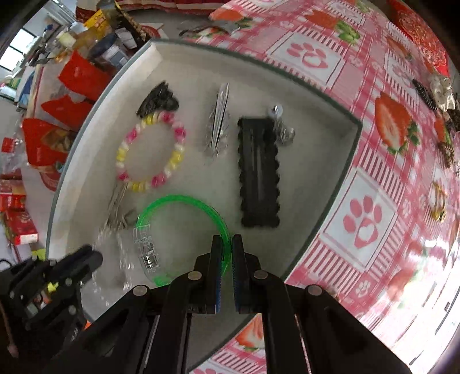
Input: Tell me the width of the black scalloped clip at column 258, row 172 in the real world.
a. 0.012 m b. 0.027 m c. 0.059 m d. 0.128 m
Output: b
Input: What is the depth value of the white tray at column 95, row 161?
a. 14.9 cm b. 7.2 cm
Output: a
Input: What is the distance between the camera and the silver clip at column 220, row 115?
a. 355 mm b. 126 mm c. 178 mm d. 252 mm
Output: b
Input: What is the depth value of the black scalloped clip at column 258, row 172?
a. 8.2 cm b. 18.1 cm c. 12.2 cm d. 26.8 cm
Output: c
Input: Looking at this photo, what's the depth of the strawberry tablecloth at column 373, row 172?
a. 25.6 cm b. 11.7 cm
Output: b
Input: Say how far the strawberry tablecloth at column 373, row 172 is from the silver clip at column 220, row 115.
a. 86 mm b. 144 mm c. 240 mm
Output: b
